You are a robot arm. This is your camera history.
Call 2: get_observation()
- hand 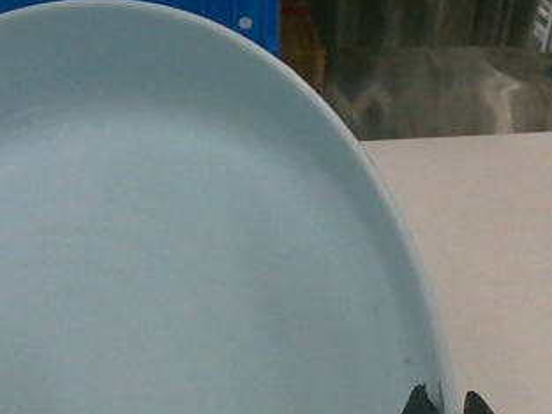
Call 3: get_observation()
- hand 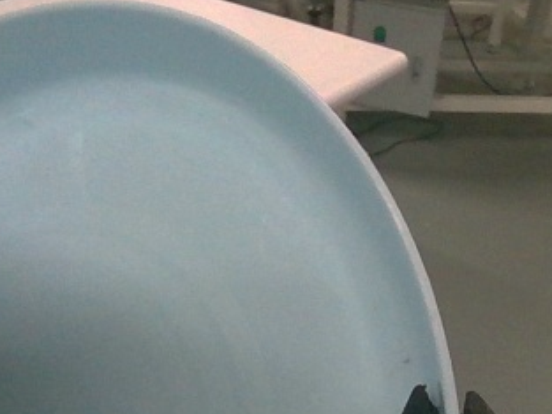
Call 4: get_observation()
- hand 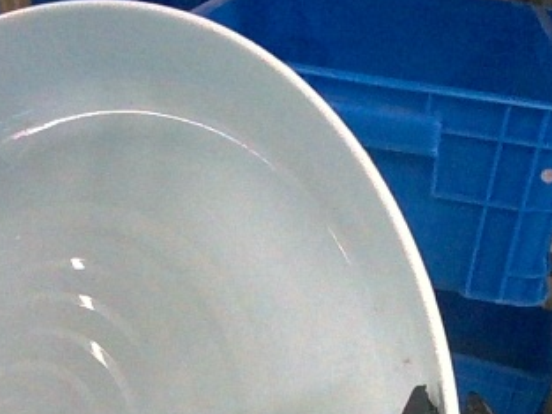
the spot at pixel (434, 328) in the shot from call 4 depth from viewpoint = 0.088 metres
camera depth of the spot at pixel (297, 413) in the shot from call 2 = 0.114 metres
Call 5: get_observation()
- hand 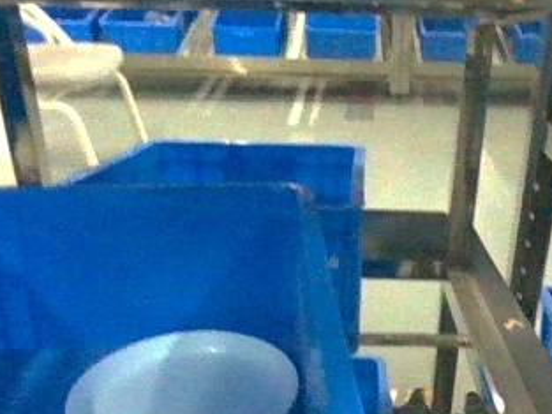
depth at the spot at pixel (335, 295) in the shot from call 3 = 0.117 metres
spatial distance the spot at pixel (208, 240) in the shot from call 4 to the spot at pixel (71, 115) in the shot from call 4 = 0.042 metres
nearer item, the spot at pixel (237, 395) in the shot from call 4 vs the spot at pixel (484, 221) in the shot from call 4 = The spot at pixel (237, 395) in the shot from call 4
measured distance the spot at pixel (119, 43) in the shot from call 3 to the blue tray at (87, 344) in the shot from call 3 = 0.058 metres
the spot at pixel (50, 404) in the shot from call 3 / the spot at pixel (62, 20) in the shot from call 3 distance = 0.073 metres
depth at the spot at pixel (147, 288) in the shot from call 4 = 0.140 metres
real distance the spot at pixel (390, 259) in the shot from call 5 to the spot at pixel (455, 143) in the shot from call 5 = 0.208 metres
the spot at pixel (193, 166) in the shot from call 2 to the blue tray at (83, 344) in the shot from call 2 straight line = 0.040 metres
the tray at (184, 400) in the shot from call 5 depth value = 0.610 metres
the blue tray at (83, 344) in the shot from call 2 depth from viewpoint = 0.139 metres
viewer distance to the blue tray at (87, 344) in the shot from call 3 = 0.140 metres
